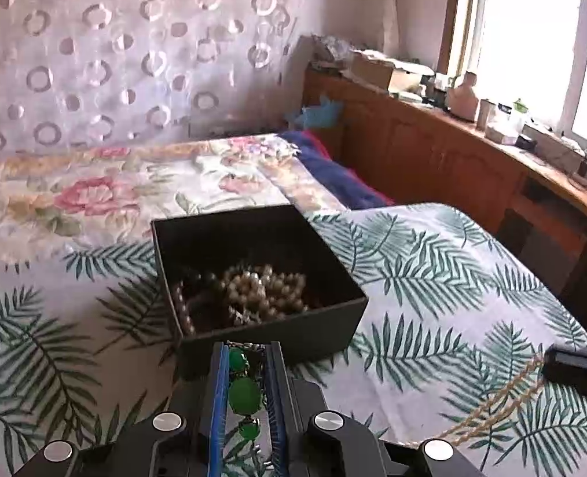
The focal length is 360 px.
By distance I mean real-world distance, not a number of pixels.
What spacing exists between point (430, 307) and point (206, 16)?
1965 millimetres

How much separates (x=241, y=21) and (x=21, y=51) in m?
1.229

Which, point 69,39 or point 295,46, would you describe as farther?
point 295,46

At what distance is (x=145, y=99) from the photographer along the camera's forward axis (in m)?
1.776

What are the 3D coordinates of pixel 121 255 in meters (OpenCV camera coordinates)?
(-0.164, 0.015, 0.314)

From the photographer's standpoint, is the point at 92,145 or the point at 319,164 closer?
the point at 319,164

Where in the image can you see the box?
(278, 332)

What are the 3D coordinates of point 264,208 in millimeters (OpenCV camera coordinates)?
(-25, -26, 309)

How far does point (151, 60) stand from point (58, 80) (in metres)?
0.521

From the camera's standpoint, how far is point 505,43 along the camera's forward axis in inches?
58.03

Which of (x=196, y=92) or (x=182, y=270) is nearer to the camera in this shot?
(x=182, y=270)

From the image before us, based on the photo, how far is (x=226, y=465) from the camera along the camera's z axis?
176 millimetres

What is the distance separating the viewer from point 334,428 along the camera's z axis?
2.91 inches

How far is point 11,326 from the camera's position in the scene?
8.55 inches

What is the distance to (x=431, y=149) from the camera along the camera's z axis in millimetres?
1487

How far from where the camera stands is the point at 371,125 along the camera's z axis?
1781 millimetres

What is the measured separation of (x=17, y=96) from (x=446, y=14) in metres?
2.382

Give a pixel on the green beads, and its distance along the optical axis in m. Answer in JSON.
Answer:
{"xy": [242, 391], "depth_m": 0.108}

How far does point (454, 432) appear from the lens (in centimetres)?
21.4
